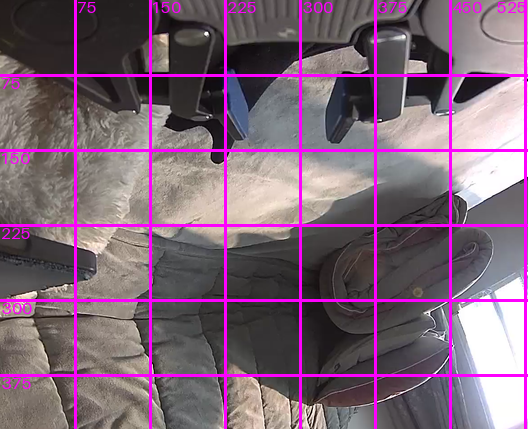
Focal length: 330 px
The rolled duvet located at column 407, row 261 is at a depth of eighty-five centimetres.
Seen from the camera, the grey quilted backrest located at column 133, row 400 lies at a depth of thirty centimetres.
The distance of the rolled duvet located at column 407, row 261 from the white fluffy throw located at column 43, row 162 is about eighty-nine centimetres.
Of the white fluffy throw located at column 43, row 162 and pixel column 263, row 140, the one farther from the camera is pixel column 263, row 140.
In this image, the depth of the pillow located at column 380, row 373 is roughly eighty centimetres.
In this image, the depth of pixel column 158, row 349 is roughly thirty-eight centimetres.
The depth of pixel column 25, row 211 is twelve centimetres.
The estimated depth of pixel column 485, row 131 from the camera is forty-eight centimetres.
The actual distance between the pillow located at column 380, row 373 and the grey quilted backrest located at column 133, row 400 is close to seventy-two centimetres.
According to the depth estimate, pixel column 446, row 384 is one hundred eighty-three centimetres from the camera.
